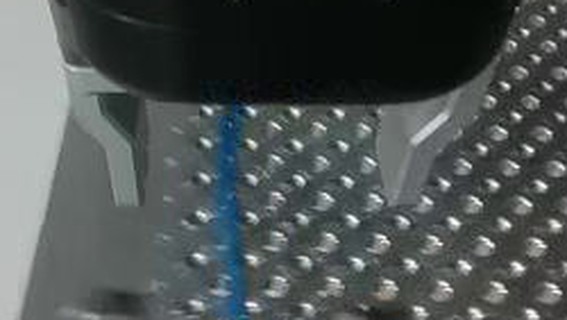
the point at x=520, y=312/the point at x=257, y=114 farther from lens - the point at x=257, y=114
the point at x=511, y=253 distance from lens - 0.277 meters
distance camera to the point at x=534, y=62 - 0.356 meters
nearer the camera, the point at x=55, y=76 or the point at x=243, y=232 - the point at x=243, y=232
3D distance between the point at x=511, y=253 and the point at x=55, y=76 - 0.224 meters
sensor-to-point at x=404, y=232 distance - 0.279 meters
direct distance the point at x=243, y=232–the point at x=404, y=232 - 0.064 meters
